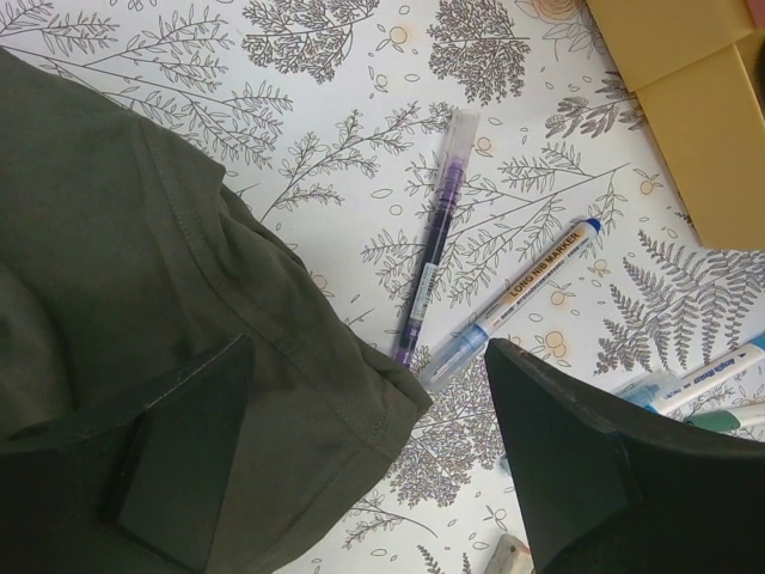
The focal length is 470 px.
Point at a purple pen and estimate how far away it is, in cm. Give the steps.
Pixel: (463, 130)
Opposite edges: (407, 365), (468, 110)
Apparent size = √((468 − 407)² + (365 − 110)²) = 262 px
Actual size ≈ 13.7 cm
Distance = focal length × actual size ÷ apparent size = 470 × 13.7 ÷ 262 = 24.6 cm
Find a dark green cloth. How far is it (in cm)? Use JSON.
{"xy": [136, 262], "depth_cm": 19.3}
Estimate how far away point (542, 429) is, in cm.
10.2
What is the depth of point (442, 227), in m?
0.24
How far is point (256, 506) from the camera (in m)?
0.20
